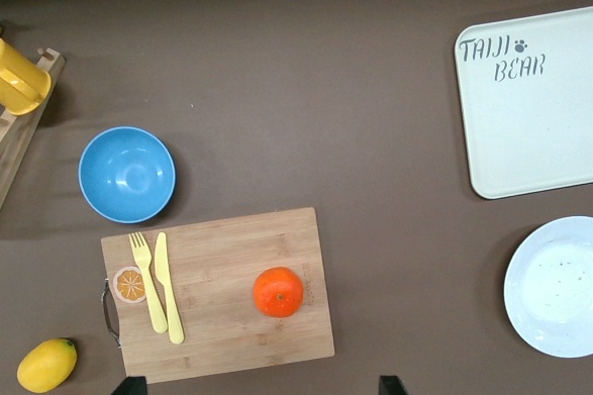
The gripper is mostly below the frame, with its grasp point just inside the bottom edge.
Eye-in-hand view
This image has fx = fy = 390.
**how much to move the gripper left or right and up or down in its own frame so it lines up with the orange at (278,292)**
5 mm to the left, then 50 mm down

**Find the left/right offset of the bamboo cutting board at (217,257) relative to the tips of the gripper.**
100 mm to the left

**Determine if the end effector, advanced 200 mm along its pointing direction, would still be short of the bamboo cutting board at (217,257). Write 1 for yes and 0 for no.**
1

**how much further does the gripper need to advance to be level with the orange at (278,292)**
~382 mm

